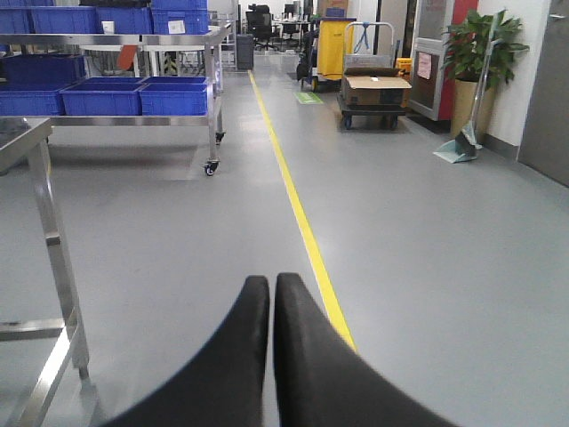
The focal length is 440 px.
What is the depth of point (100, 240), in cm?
204.4
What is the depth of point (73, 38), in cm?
260.9
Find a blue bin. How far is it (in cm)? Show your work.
Position in the image: (74, 20)
Opposite edges: (33, 20), (96, 20)
Size in the image = 96 − 33 = 63 px
Actual size ≈ 36.3 cm
Distance from the camera = focal length × actual size / size in the image = 440 × 36.3 / 63 = 253.5 cm
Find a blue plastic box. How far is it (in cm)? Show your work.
Position in the image: (163, 98)
Opposite edges: (140, 99), (206, 99)
Size in the image = 206 − 140 = 66 px
Actual size ≈ 42.6 cm
Distance from the camera = focal length × actual size / size in the image = 440 × 42.6 / 66 = 284.0 cm
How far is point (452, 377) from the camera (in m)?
1.37
